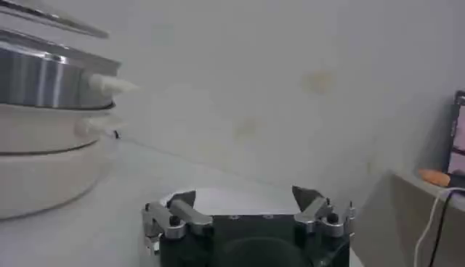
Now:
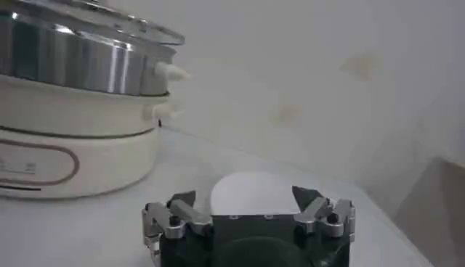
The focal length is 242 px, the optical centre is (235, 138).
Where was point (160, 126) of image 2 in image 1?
[119, 136]
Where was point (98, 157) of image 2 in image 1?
[24, 175]
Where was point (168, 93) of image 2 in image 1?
[111, 107]
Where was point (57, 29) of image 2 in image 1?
out of view
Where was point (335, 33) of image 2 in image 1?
[294, 50]
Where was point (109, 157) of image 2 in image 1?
[38, 173]
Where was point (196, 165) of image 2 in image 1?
[150, 178]
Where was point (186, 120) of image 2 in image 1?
[147, 130]
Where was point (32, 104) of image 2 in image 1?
out of view
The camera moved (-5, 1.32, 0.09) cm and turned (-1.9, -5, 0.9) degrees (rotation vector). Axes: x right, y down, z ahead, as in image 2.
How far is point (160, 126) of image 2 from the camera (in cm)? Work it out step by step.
Match in image 1: (119, 136)
Lens distortion: small
Corrected for the turn = (119, 136) rotated by (1.9, 5, -0.9) degrees = (144, 130)
Shift in x = 144 - 160 = -16 px
Pixels from centre = 144 - 235 = -91 px
Depth = (focal length × move right - pixels from centre × move ahead) / shift = (242 × (-5) - (-91) × 0.09) / (-16) = (-1210 - (-8.19)) / (-16) = -1201.81 / (-16) = 75.1 cm
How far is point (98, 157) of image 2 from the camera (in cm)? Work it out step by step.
Match in image 1: (24, 175)
Lens distortion: small
Corrected for the turn = (24, 175) rotated by (1.9, 5, -0.9) degrees = (60, 168)
Shift in x = 60 - 98 = -38 px
Pixels from centre = 60 - 235 = -175 px
Depth = (focal length × move right - pixels from centre × move ahead) / shift = (242 × (-5) - (-175) × 0.09) / (-38) = (-1210 - (-15.75)) / (-38) = -1194.25 / (-38) = 31.4 cm
